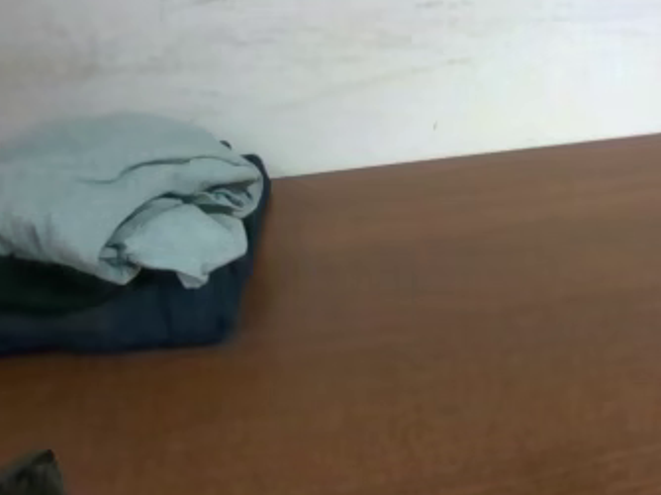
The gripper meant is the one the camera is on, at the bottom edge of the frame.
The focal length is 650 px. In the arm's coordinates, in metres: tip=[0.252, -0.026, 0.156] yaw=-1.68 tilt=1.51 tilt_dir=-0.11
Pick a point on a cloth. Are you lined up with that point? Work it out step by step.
Cloth: pixel (113, 195)
Where the gripper would land if lowered straight down: below the picture
Offset right in the picture ≈ -0.160 m
Offset up in the picture ≈ 0.272 m
Picture right, in the arm's axes = (cos(yaw), sin(yaw)) = (cos(-1.68), sin(-1.68)) = (-0.109, -0.994)
Picture up, in the arm's axes = (-sin(yaw), cos(yaw)) = (0.994, -0.109)
Move = offset right × picture right + offset up × picture up = -0.160 × (-0.109, -0.994) + 0.272 × (0.994, -0.109) = (0.288, 0.129) m
Target = tip + move = (0.252, -0.026) + (0.288, 0.129) = (0.540, 0.103) m
Distance to move = √(0.288² + 0.129²) = 0.316 m
Lined up (within 0.02 m)? 0.316 ≥ 0.02, so no
